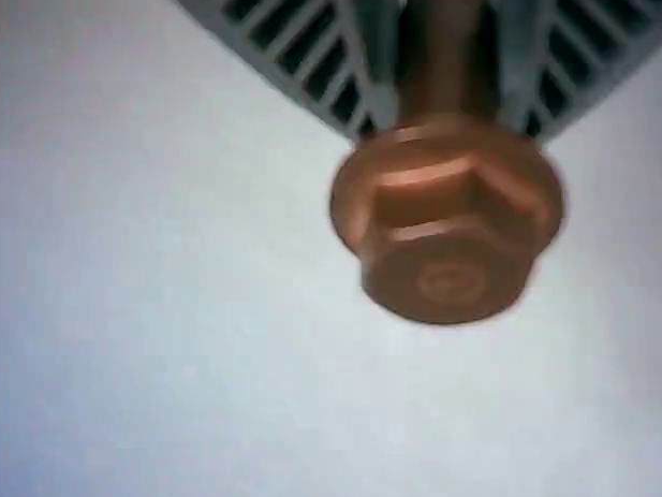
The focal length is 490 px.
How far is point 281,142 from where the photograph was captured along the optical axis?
0.521 ft

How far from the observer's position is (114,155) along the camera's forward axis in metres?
0.157

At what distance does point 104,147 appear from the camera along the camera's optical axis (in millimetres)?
156

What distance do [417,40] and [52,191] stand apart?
138 millimetres

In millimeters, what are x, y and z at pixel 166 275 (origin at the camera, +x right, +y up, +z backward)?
(-61, -10, -182)

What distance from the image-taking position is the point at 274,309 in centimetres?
19.2

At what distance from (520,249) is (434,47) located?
33 mm

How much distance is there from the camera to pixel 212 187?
16.5 cm

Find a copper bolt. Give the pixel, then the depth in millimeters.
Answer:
(447, 225), 61 millimeters

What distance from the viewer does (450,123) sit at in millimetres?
63

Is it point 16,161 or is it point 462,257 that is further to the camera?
point 16,161

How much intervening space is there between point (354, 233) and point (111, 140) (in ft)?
0.380

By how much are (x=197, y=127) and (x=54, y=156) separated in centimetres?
4.7

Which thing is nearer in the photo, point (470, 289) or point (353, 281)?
point (470, 289)

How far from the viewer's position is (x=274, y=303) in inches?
7.49

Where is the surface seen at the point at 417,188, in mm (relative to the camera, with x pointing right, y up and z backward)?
(11, 8, -65)

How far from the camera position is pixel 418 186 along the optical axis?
0.213 ft
